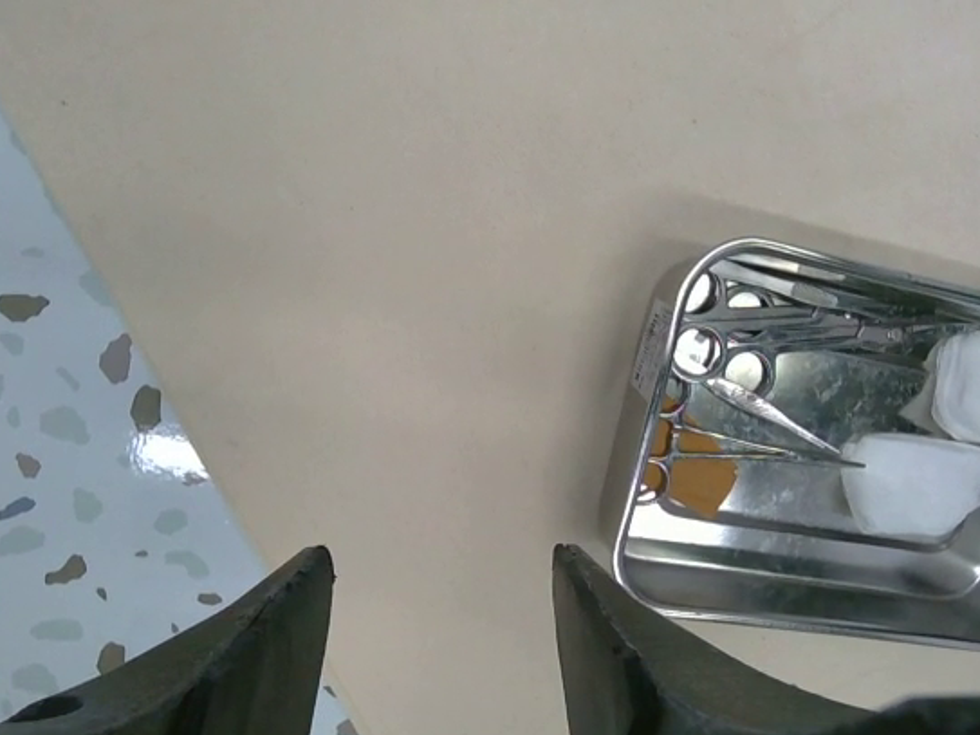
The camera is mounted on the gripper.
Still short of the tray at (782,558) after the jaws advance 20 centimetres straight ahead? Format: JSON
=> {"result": false}
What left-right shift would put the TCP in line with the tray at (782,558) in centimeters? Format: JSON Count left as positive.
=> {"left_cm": -16.0}
